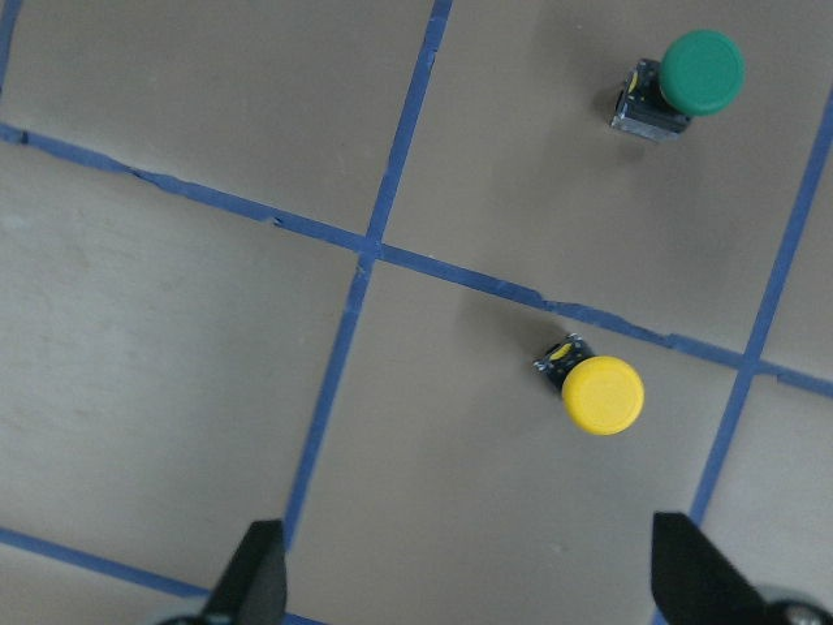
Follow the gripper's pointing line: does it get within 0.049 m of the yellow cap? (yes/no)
No
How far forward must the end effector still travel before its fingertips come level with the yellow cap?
Approximately 0.128 m.
